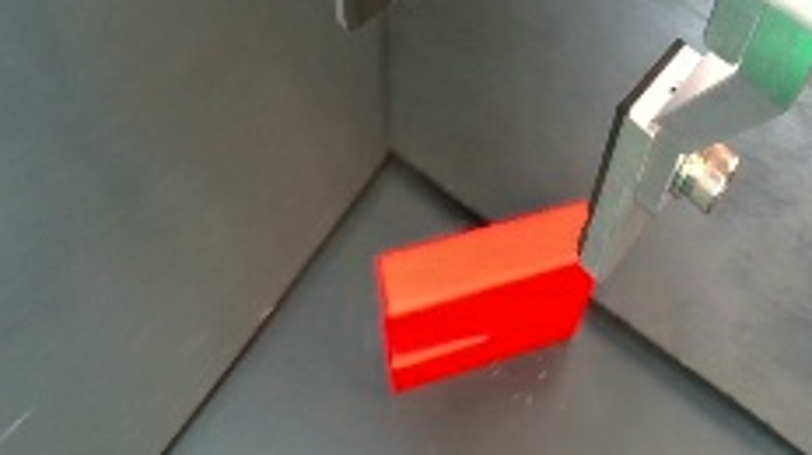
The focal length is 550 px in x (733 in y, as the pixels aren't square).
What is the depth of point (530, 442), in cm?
27.0
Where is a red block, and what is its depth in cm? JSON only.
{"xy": [453, 306], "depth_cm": 23.8}
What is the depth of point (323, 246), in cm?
31.7
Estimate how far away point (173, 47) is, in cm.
25.8
